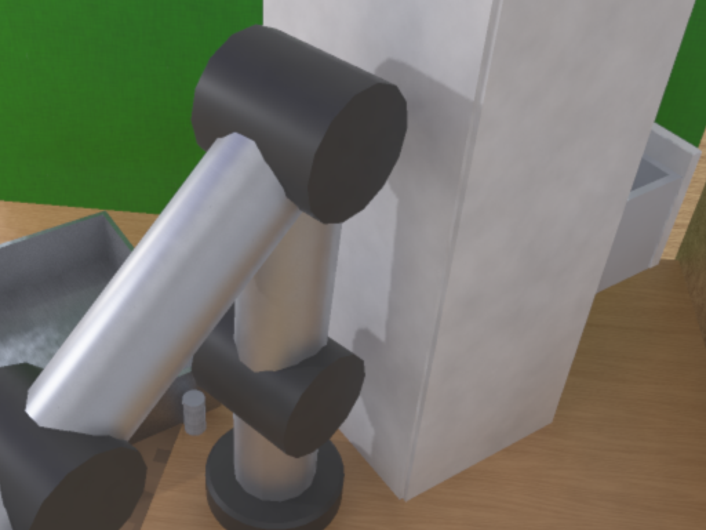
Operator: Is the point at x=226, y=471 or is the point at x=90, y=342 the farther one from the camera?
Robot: point at x=226, y=471
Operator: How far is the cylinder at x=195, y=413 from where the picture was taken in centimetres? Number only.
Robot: 90.9
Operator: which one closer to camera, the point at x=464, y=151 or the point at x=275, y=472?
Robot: point at x=464, y=151
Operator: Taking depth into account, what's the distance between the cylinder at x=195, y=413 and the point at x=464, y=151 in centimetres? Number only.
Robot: 41.4
